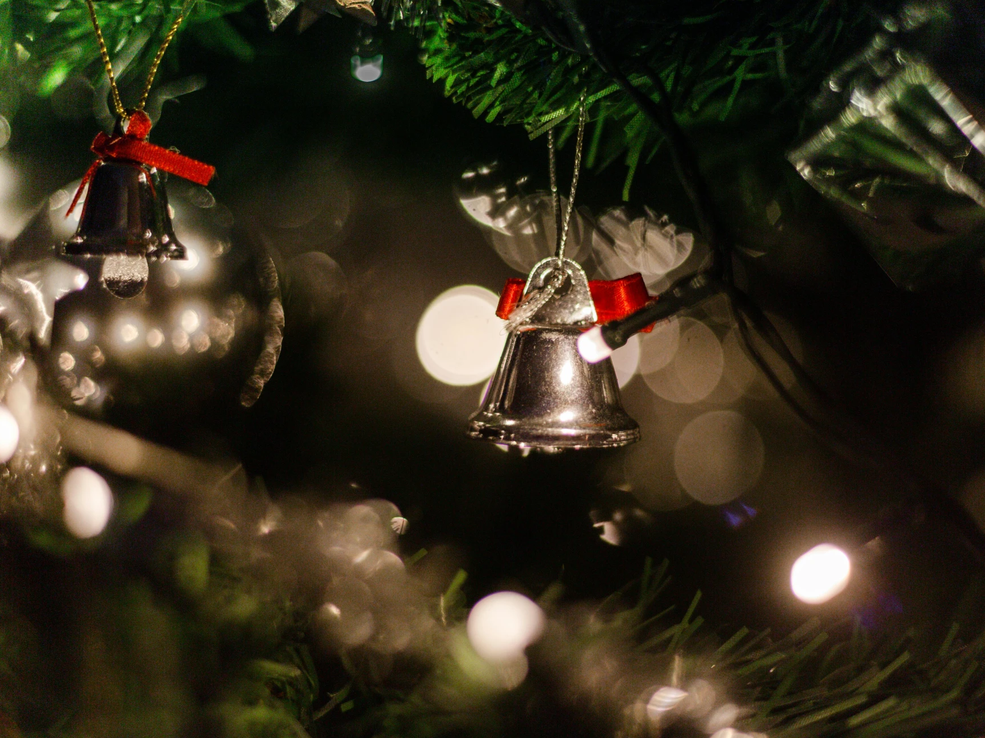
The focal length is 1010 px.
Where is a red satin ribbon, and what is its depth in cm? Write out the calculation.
Location: (601, 293)
Edges: (499, 298), (654, 298)
Size in pixels = 654 - 499 = 155 px
Physical size ≈ 2.4 cm
Distance = focal length · physical size / size in pixels = 1010 · 2.4 / 155 = 15.6 cm
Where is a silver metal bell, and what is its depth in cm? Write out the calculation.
Location: (553, 373)
Edges: (552, 257), (553, 451)
Size in pixels = √((553 - 552)² + (451 - 257)²) = 194 px
Physical size ≈ 3.0 cm
Distance = focal length · physical size / size in pixels = 1010 · 3.0 / 194 = 15.6 cm
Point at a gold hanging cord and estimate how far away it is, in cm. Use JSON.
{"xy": [159, 50], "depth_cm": 16.2}
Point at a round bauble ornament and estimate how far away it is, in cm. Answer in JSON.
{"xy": [145, 329], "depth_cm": 19.3}
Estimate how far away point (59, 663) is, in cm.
18.1
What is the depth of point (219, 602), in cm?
17.4
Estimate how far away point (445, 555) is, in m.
0.193
